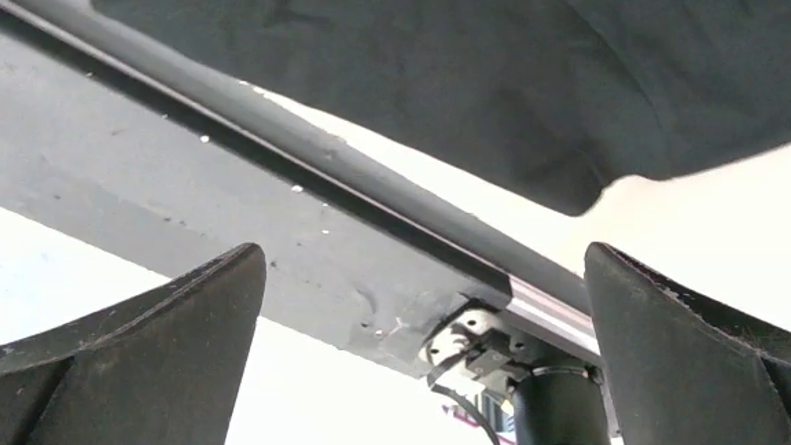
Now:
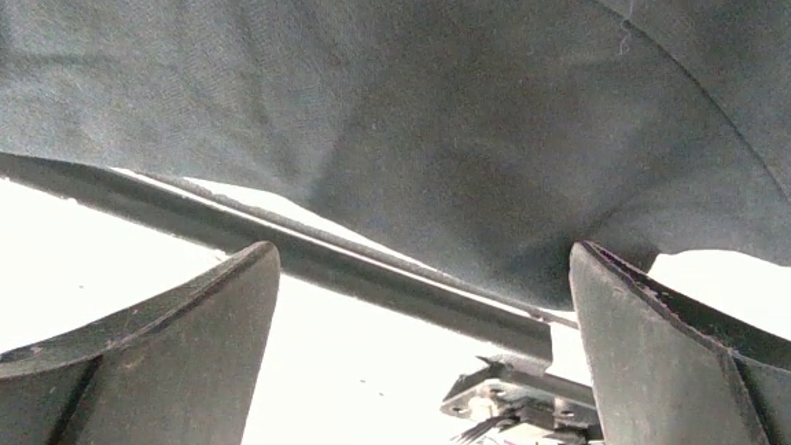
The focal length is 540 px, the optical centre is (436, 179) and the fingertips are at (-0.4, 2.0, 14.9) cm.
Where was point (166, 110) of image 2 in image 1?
[345, 56]
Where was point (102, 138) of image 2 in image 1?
[296, 72]
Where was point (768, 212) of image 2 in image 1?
[654, 135]
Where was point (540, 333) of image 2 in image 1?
[502, 277]
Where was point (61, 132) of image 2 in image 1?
[277, 65]
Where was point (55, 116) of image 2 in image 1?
[280, 53]
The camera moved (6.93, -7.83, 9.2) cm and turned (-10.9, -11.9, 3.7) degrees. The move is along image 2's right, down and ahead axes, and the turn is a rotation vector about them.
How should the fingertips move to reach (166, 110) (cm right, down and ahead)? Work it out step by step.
In image 1: (345, 56)
Lens distortion: small
Without the rotation = (345, 56) rotated by (10.9, 11.9, -3.7) degrees = (445, -53)
Disparity in x = 445 - 166 = 279 px
Pixels from centre = 445 - 436 = 9 px
Depth = (focal length * move right - pixels from centre * move ahead) / disparity = (540 * 6.93 - 9 * 9.2) / 279 = (3742.2 - 82.8) / 279 = 3659.4 / 279 = 13.1 cm
Right of the camera = (x - centre x) * depth / focal length = (166 - 436) * 13.1 / 540 = -6.5 cm
Down from the camera = (y - centre y) * depth / focal length = (110 - 179) * 13.1 / 540 = -1.7 cm
Offset = (right, down, depth) - fingertips = (-6.5, -1.7, 13.1) - (-0.4, 2.0, 14.9) = (-6.1, -3.7, -1.8) cm
Between the fingers? no
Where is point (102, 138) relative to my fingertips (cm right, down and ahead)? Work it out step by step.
In image 1: (296, 72)
Lens distortion: small
Without the rotation = (296, 72) rotated by (10.9, 11.9, -3.7) degrees = (397, -29)
Disparity in x = 397 - 102 = 295 px
Pixels from centre = 397 - 436 = -39 px
Depth = (focal length * move right - pixels from centre * move ahead) / disparity = (540 * 6.93 - (-39) * 9.2) / 295 = (3742.2 - (-358.8)) / 295 = 4101 / 295 = 13.9 cm
Right of the camera = (x - centre x) * depth / focal length = (102 - 436) * 13.9 / 540 = -8.6 cm
Down from the camera = (y - centre y) * depth / focal length = (138 - 179) * 13.9 / 540 = -1.1 cm
Offset = (right, down, depth) - fingertips = (-8.6, -1.1, 13.9) - (-0.4, 2.0, 14.9) = (-8.2, -3.1, -1.0) cm
Between the fingers? no
